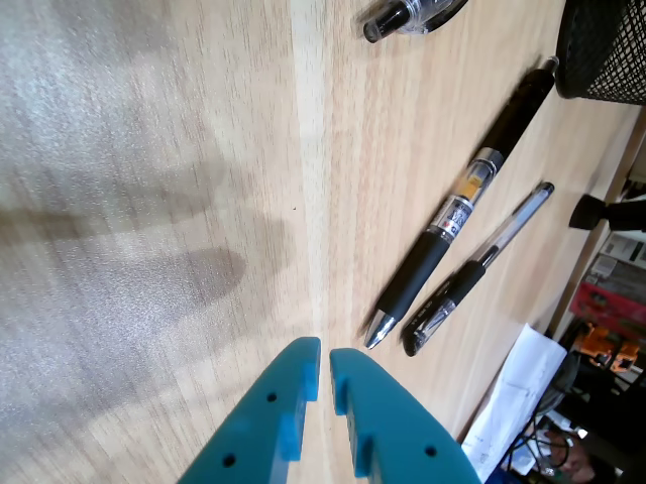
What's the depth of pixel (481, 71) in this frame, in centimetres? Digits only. 18
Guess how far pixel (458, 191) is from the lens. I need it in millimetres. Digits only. 205
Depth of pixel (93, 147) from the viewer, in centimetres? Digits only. 9
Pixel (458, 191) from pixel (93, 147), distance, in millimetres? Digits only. 187
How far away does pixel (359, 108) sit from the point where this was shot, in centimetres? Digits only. 14
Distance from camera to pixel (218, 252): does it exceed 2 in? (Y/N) Y.
